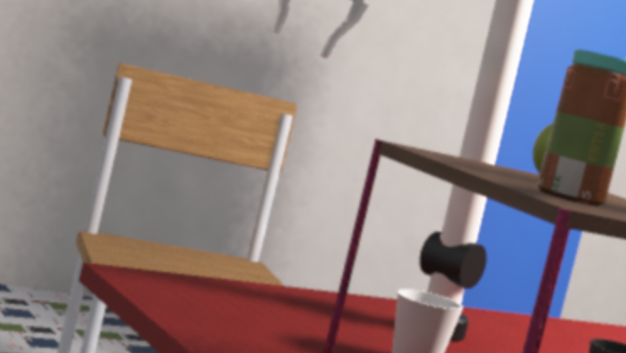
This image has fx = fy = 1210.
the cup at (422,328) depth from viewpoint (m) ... 1.58
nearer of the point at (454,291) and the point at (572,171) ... point at (572,171)
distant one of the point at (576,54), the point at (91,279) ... point at (91,279)
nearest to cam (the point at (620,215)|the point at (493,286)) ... point at (620,215)
